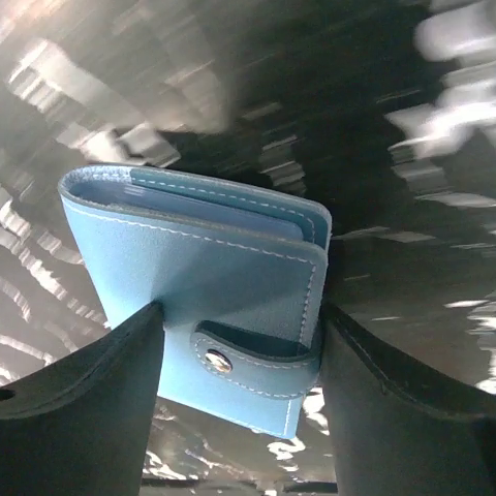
**Question:** Is the strap at x=249, y=358 less than 40mm from where the fingers end? Write 1 for yes and 0 for no.
**Answer:** 1

**Question:** am i left of the holder at x=187, y=248
Write 1 for yes and 0 for no.
**Answer:** 0

**Question:** So how far away from us is the holder at x=187, y=248 in this picture? A rough figure will do. Use a full sentence.
**Answer:** Relative to the camera, the holder at x=187, y=248 sits at a depth of 118mm.

